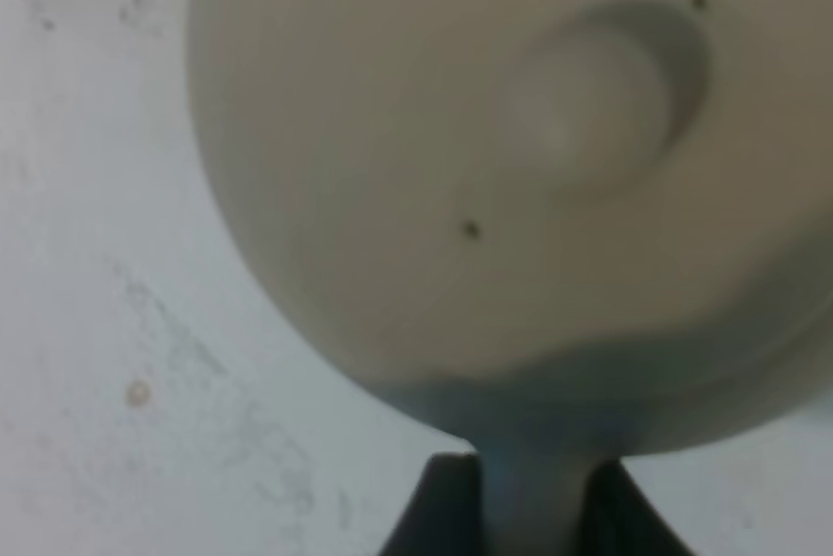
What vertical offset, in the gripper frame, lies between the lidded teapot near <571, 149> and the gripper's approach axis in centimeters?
4.4 up
